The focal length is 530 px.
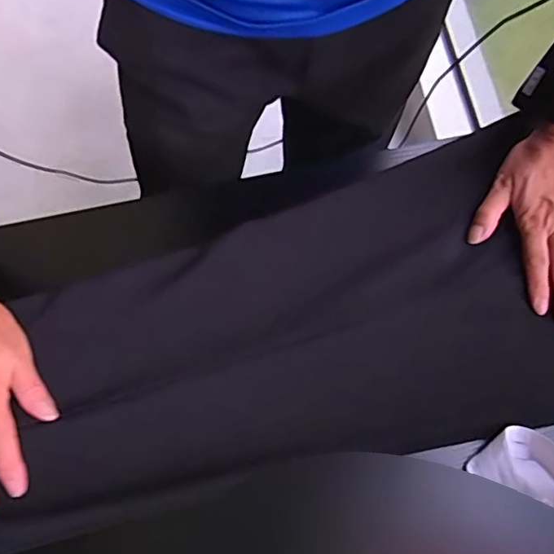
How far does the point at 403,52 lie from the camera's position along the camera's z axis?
626 millimetres

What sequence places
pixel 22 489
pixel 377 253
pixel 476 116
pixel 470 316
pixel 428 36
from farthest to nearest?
pixel 476 116, pixel 428 36, pixel 377 253, pixel 470 316, pixel 22 489

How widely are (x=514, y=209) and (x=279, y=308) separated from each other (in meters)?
0.247

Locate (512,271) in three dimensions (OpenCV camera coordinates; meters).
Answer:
(0.224, 0.000, 0.500)

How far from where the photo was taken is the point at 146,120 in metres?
0.628

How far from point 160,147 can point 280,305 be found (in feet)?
0.857

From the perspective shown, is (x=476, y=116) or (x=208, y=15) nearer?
(x=208, y=15)

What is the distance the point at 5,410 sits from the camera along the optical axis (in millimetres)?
440

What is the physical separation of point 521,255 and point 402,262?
0.359 ft

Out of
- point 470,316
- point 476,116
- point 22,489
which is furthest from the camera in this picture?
point 476,116

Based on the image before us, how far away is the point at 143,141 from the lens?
66.1cm

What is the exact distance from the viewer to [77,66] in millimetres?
1761

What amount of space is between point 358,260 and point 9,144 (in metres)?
1.462

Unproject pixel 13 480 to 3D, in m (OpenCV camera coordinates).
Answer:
(-0.221, 0.174, 0.427)

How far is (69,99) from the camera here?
5.650ft

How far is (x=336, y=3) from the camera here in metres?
0.508

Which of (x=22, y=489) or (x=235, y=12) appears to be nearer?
(x=22, y=489)

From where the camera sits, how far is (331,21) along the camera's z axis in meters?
0.523

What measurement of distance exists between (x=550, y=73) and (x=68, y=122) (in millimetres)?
1487

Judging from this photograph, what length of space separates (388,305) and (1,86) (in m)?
1.633

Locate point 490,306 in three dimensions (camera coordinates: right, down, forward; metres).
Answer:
(0.201, 0.032, 0.490)

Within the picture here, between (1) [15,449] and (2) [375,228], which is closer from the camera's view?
(1) [15,449]

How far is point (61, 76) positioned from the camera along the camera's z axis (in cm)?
174.7
